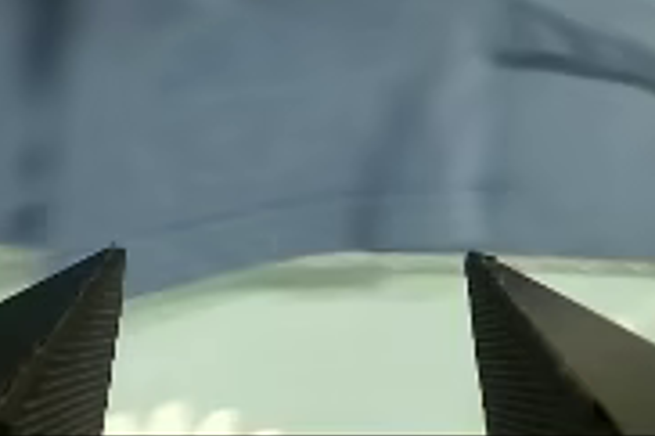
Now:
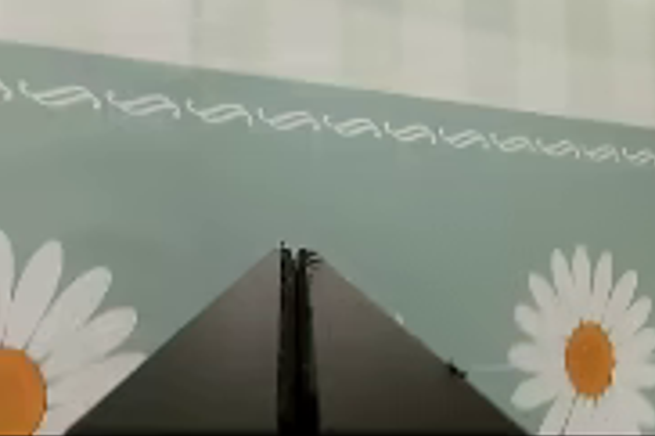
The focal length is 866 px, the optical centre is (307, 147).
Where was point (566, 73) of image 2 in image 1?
out of view
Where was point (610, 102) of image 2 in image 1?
out of view
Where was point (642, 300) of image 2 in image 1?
out of view
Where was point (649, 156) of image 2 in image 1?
out of view
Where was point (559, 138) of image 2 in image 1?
out of view
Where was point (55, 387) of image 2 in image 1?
out of view
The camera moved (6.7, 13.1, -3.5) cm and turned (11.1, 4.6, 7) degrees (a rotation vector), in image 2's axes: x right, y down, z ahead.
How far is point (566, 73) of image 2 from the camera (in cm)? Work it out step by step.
Same point in image 1: out of view, so can't triangulate
Depth by eye ≈ 50.1 cm
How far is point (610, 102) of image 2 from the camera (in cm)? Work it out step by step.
Same point in image 1: out of view, so can't triangulate
Depth by eye ≈ 51.7 cm
